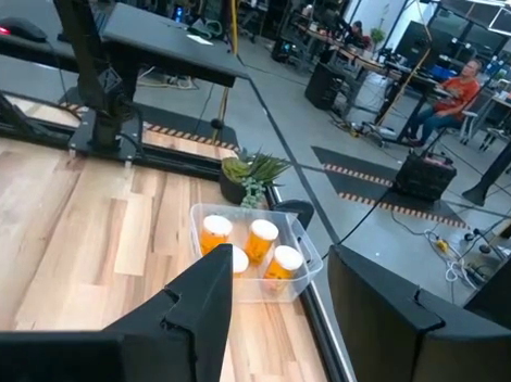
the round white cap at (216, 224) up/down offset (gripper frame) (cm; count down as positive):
17.7
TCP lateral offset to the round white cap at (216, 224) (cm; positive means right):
-6.6
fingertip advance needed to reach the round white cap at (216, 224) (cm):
40.7
